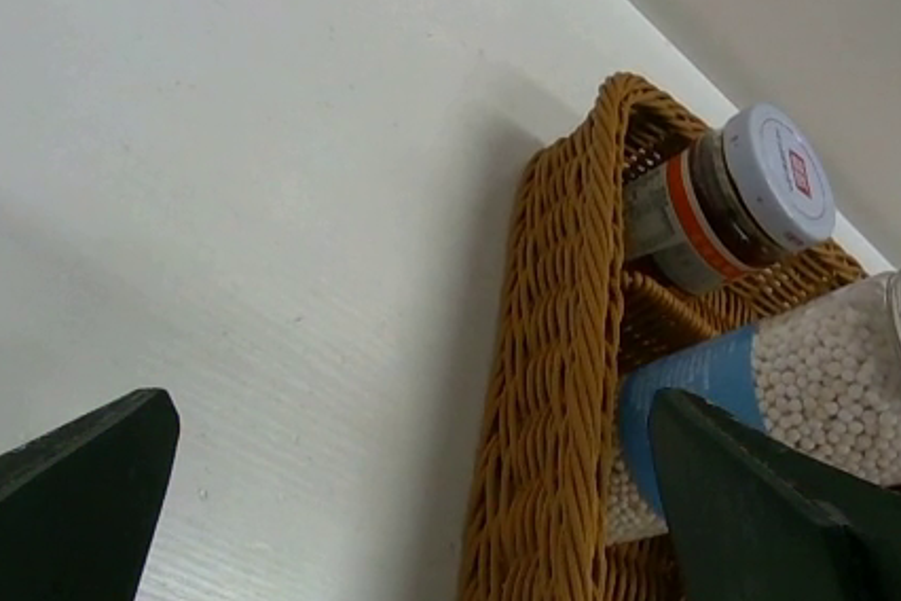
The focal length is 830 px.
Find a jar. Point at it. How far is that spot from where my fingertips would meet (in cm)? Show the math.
Where the fingertips would meet: at (408, 408), depth ~ 14.9 cm
Jar: at (730, 208), depth ~ 31.7 cm
Forward = object depth - fingertip depth = 31.7 - 14.9 = 16.8 cm
Right of the fingertips ~ 11.9 cm
Down from the fingertips ~ -5.8 cm
Total distance = sqrt(forward**2 + right**2 + down**2) = sqrt(16.8**2 + 11.9**2 + (-5.8)**2) = 21.4 cm
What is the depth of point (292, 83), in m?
0.316
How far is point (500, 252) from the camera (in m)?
0.355
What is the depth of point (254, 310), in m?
0.264
